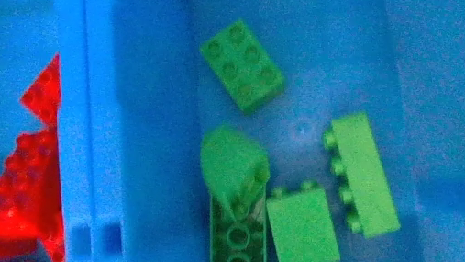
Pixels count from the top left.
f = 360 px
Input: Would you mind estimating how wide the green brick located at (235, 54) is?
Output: Maybe 1.2 inches.
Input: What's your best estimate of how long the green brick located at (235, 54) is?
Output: I'd put the green brick located at (235, 54) at 1.9 inches.
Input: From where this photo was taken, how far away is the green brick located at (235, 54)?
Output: It's 8.2 inches away.
